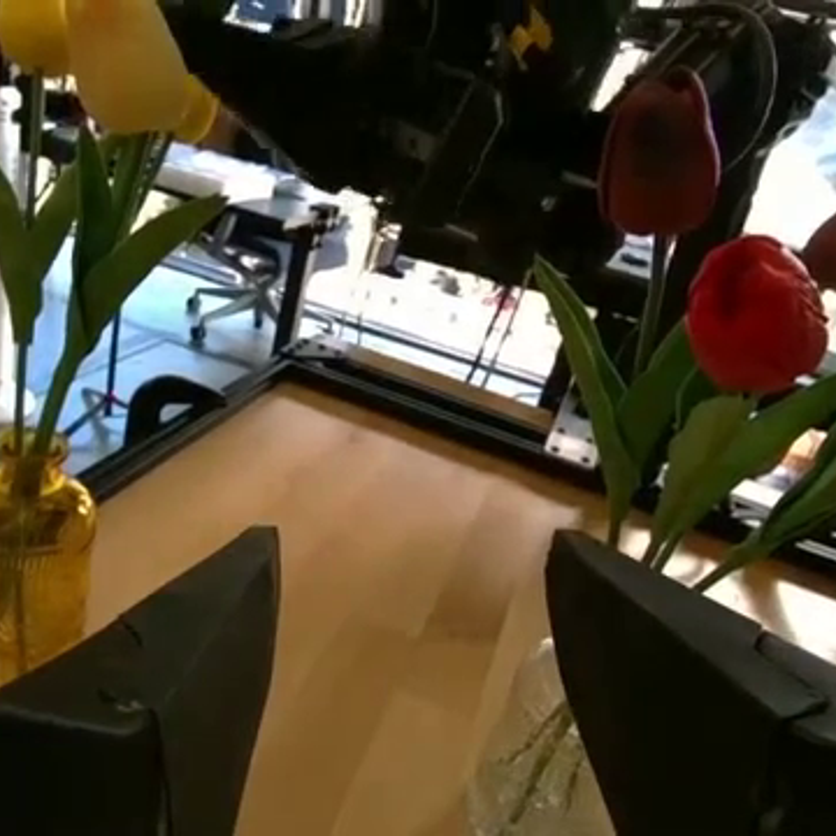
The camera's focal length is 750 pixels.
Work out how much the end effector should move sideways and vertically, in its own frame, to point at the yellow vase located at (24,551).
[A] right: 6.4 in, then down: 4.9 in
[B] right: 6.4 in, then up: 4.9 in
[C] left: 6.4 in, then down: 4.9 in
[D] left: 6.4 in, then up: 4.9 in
C
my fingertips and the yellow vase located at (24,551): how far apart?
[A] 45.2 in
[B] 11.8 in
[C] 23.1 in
B
